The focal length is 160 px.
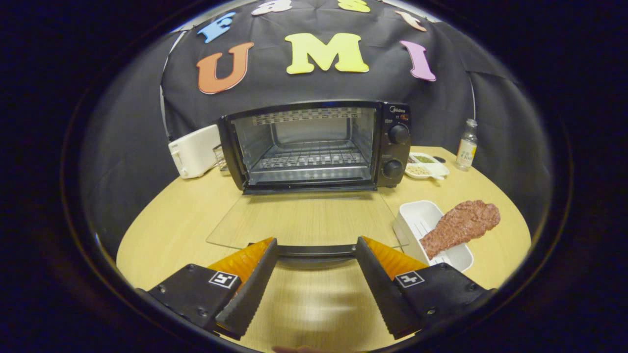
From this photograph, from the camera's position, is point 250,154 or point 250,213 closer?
point 250,213

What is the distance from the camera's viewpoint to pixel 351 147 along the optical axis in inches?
16.70

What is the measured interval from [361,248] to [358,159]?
25.7cm

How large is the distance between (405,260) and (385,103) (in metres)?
0.252

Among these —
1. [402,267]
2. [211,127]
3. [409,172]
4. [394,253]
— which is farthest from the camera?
[211,127]

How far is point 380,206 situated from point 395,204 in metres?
0.033

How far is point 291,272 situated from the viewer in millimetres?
167

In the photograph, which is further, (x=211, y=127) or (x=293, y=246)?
(x=211, y=127)

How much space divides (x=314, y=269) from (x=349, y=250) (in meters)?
0.068

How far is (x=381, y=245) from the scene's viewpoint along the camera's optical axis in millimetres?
118

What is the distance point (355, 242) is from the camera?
0.210 meters

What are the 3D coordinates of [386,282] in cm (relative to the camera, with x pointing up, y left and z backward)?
(-7.0, -4.0, -6.6)

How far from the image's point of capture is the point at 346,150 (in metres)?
0.416

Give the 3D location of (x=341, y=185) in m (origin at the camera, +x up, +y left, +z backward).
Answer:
(-0.015, -0.045, -0.314)

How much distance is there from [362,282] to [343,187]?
0.208 m

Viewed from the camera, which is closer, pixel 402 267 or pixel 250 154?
pixel 402 267

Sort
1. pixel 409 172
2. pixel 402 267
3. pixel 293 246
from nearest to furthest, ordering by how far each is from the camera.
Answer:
pixel 402 267 < pixel 293 246 < pixel 409 172

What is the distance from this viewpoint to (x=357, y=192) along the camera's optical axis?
1.060 ft

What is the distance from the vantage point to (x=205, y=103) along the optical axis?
20.03 inches

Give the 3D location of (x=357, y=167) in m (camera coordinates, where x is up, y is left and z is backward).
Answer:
(0.027, -0.079, -0.315)

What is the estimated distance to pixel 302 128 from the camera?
17.80 inches

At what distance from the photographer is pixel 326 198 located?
0.311 meters

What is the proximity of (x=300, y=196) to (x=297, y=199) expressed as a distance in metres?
0.010
